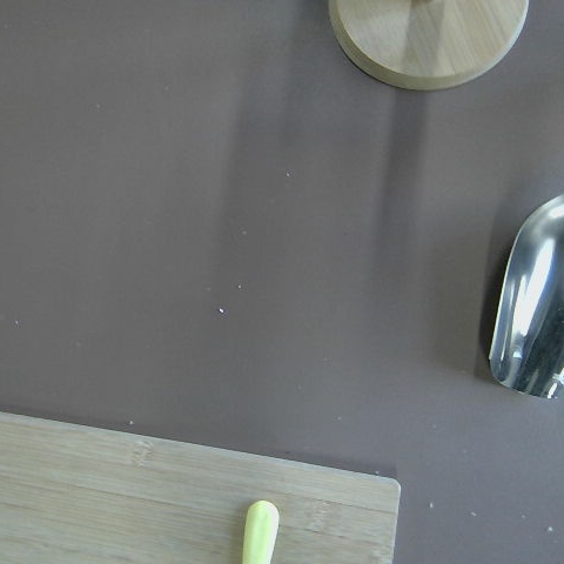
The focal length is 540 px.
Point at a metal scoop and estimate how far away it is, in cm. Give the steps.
Pixel: (537, 351)
Opposite edges: (538, 208), (538, 395)
Size in pixels = 395 - 208 = 187 px
Real size: about 13.0 cm
Distance = focal length * real size / size in pixels = 540 * 13.0 / 187 = 37.5 cm
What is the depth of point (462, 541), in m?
0.379
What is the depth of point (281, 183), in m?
0.428
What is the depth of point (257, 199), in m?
0.429
